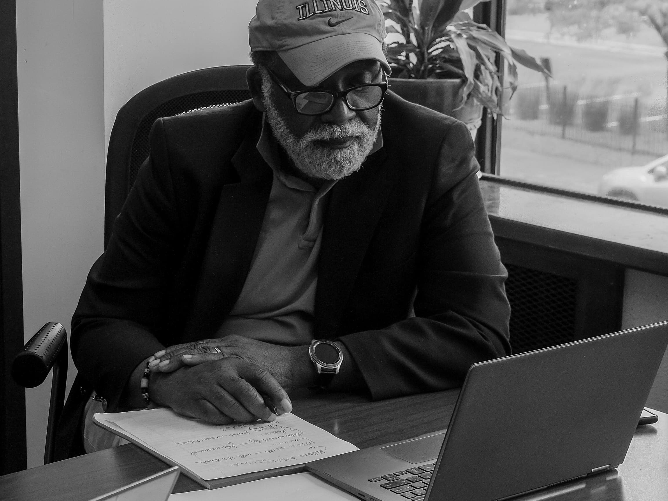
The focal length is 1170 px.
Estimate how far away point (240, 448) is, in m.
1.47
